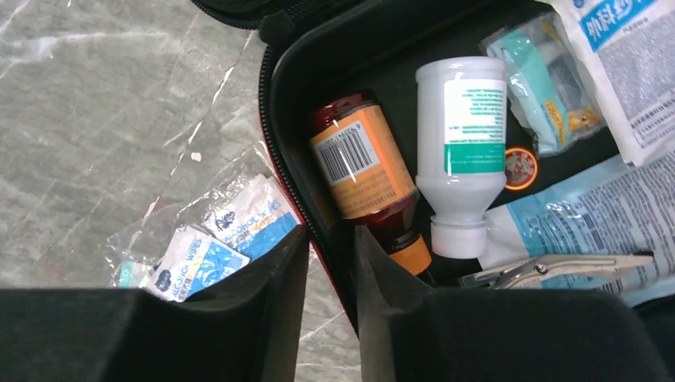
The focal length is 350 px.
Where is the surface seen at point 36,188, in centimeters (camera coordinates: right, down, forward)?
(-20.9, -0.1, 23.2)

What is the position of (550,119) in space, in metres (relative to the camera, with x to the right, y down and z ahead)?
(0.113, -0.038, 0.188)

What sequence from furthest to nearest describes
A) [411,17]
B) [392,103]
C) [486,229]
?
[392,103], [486,229], [411,17]

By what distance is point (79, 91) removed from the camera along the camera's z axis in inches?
8.80

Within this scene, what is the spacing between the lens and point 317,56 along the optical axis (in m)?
0.149

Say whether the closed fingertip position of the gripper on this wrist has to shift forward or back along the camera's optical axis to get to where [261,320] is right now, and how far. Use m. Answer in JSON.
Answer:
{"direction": "back", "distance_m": 0.081}

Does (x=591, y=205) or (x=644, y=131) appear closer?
(x=644, y=131)

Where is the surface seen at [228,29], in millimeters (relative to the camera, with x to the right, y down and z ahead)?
(-73, -100, 215)

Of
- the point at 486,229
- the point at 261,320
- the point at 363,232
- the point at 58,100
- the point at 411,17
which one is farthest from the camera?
the point at 58,100

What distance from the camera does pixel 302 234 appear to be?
132 mm

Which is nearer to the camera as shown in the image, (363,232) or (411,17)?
(363,232)

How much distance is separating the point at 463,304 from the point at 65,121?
0.281m

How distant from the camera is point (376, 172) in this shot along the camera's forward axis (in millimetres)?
169

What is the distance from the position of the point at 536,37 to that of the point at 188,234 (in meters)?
0.234

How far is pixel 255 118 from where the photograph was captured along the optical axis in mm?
220

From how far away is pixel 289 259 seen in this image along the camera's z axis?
0.102 meters

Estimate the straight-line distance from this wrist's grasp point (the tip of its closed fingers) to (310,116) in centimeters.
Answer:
6.0

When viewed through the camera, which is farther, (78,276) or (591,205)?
(78,276)

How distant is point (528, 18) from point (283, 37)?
5.75 inches

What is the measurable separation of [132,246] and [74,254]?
0.143ft

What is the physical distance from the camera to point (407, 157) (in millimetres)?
201

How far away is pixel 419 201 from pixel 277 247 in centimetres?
9.7

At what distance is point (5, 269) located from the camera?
9.40 inches

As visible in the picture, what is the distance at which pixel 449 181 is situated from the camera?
0.555ft

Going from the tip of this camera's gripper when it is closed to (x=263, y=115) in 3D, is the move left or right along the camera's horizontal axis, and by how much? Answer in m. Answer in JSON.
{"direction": "left", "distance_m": 0.026}

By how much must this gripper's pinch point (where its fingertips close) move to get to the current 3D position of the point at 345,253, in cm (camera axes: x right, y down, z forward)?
(0.7, 0.9, -0.1)

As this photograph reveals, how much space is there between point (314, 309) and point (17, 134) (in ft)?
0.756
